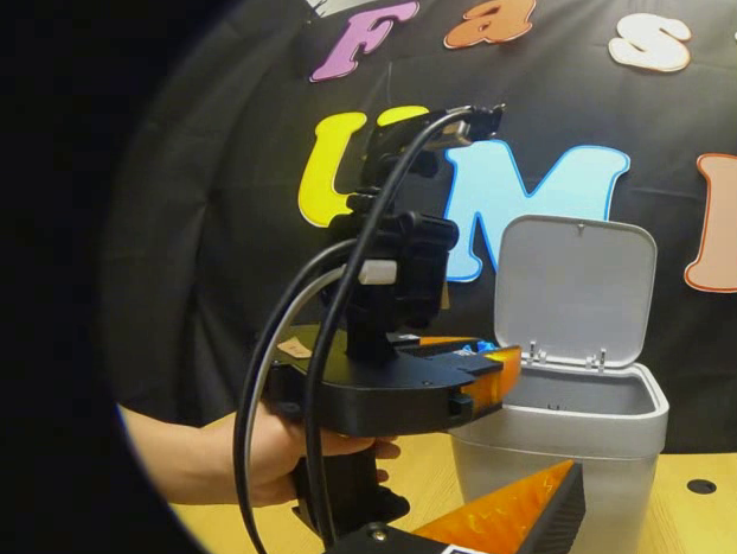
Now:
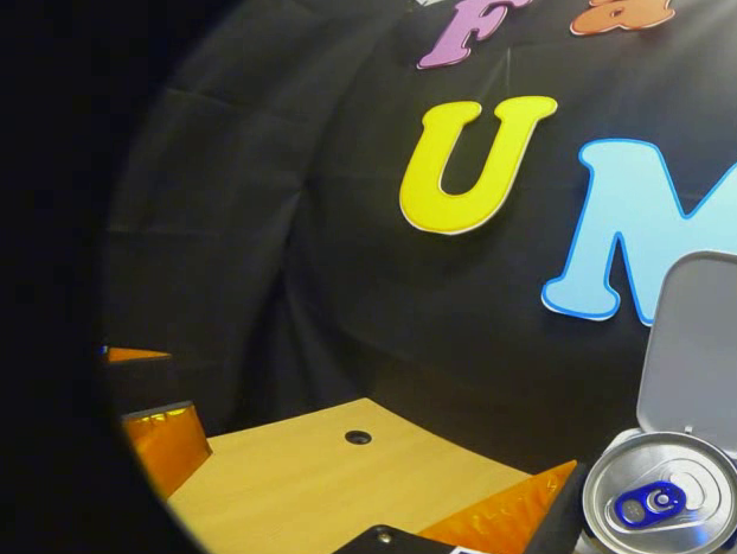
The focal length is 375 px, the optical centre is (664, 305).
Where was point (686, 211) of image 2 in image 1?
[529, 191]
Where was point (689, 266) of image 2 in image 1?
[514, 228]
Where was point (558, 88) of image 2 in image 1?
[430, 97]
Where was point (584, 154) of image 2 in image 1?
[450, 153]
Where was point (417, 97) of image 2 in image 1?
[310, 109]
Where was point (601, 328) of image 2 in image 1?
[470, 287]
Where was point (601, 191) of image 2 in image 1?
[463, 181]
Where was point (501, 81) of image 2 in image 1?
[383, 92]
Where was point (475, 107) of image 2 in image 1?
[361, 117]
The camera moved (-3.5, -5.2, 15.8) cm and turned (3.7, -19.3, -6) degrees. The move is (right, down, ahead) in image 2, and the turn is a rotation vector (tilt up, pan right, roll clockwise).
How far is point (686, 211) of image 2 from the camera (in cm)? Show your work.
Same point in image 1: (529, 191)
Lens distortion: too large to triangulate
Depth by eye ≈ 49.2 cm
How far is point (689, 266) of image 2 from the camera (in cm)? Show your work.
Same point in image 1: (514, 228)
Lens distortion: too large to triangulate
Depth by eye ≈ 29.4 cm
